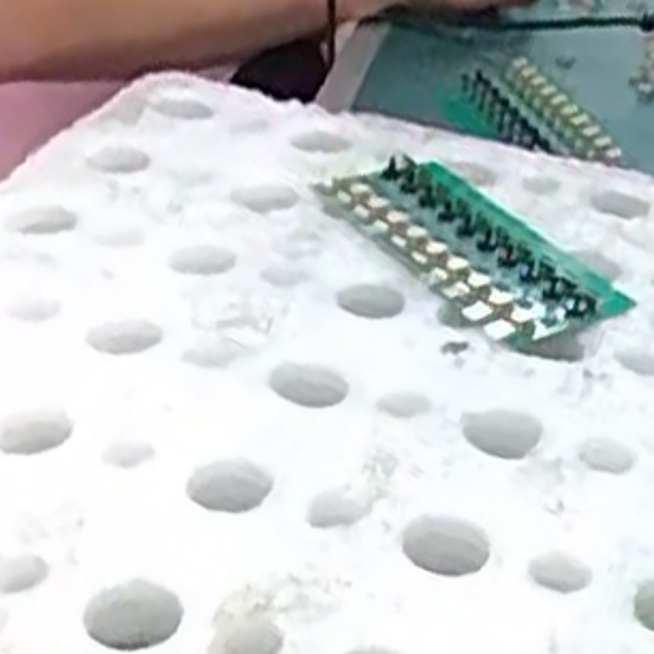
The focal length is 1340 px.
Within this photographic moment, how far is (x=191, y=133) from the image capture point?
0.62 metres

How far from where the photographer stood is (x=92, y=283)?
0.51m

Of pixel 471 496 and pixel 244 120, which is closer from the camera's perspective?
pixel 471 496

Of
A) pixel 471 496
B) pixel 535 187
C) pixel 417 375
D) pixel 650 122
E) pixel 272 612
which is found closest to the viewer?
pixel 272 612

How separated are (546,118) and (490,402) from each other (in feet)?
0.98

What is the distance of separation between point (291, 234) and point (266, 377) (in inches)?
3.89

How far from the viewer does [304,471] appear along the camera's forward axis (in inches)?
16.61

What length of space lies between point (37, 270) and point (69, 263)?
12mm

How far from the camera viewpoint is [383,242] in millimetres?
541

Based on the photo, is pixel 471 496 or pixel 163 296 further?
pixel 163 296

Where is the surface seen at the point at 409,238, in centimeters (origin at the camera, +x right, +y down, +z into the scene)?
(3.3, -3.5, 54.1)

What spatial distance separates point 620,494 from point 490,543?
5.1cm

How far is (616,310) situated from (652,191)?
102mm

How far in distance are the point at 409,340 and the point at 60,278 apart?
0.436 feet

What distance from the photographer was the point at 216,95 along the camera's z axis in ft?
2.17

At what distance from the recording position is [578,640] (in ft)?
1.18

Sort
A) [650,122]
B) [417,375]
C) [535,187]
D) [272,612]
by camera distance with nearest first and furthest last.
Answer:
1. [272,612]
2. [417,375]
3. [535,187]
4. [650,122]

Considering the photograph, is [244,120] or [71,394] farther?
[244,120]

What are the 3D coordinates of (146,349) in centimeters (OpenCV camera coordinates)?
(-6.2, 0.8, 47.4)

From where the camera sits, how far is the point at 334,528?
1.297 feet

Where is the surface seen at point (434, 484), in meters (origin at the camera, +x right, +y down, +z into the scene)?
(0.034, 0.049, 0.416)

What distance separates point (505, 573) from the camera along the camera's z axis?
1.252ft

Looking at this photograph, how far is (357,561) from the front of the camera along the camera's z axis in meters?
0.38
